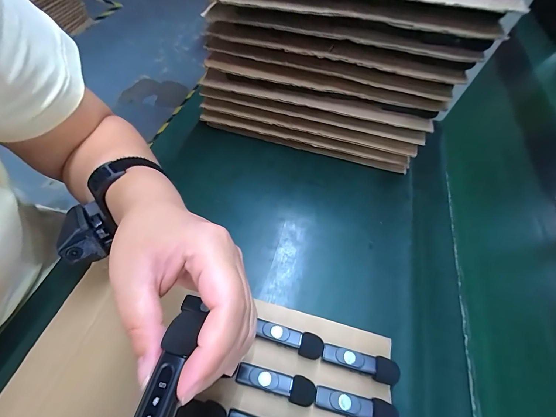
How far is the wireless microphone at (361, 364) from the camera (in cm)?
24.2
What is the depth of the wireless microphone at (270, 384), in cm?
22.8
